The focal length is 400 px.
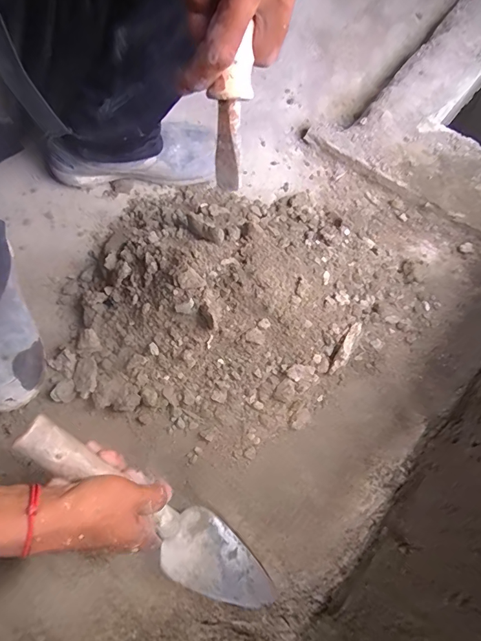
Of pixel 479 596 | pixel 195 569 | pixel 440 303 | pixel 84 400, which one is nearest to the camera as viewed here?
pixel 479 596

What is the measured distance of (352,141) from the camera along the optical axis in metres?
0.618

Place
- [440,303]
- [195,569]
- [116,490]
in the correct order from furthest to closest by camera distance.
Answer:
[440,303] → [195,569] → [116,490]

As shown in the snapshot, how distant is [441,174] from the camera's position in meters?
0.585

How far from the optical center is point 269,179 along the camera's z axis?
2.050 ft

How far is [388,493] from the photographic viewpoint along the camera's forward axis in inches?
19.00

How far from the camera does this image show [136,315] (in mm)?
485

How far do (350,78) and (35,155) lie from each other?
0.538m

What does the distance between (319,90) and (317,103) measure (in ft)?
0.077

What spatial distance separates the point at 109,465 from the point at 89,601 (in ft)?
0.631

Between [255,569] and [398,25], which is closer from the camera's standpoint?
[255,569]

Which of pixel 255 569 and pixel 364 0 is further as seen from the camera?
pixel 364 0

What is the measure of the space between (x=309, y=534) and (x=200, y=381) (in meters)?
0.222

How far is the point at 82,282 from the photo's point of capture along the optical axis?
549 mm

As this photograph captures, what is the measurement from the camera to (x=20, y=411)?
495 mm

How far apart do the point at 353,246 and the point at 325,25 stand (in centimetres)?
49.0

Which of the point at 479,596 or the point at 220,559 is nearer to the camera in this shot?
the point at 479,596

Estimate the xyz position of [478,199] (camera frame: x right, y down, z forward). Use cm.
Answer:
(35.0, -17.9, 58.2)

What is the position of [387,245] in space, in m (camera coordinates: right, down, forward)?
(0.214, -0.110, 0.576)

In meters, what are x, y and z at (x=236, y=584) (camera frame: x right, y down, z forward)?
(-0.005, 0.292, 0.437)

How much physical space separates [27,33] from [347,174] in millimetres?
455

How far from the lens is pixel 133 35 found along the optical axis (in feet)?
1.310

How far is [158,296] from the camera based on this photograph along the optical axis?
1.543 ft
